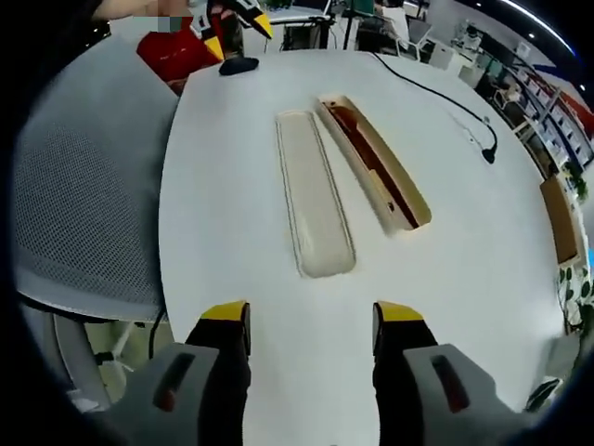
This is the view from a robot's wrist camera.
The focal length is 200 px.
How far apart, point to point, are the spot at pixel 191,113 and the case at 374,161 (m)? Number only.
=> 0.326
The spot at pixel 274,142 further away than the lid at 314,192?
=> yes
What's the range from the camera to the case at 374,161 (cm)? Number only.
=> 22.7
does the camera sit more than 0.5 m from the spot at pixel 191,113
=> no
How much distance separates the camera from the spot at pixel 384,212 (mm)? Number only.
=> 204
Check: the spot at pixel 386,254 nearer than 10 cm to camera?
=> no
